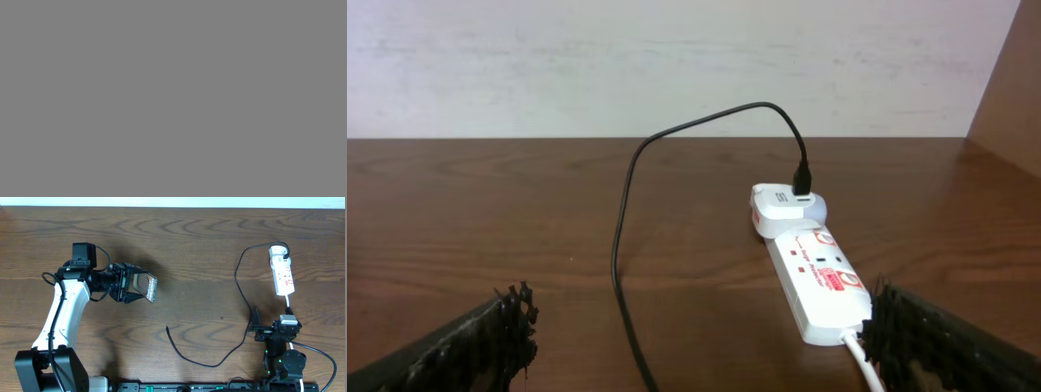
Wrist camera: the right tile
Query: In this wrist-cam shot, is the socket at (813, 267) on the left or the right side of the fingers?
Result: right
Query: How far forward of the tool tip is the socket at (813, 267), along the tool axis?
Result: ~18.6 cm
